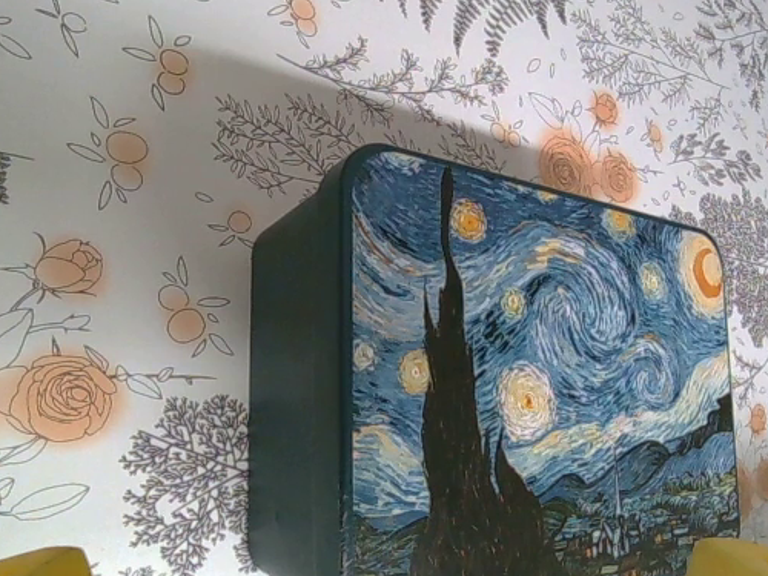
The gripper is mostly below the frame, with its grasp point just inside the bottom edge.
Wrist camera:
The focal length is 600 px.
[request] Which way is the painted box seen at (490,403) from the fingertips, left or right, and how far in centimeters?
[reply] right 2.9
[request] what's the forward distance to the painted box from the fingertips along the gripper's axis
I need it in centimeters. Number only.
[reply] 7.6
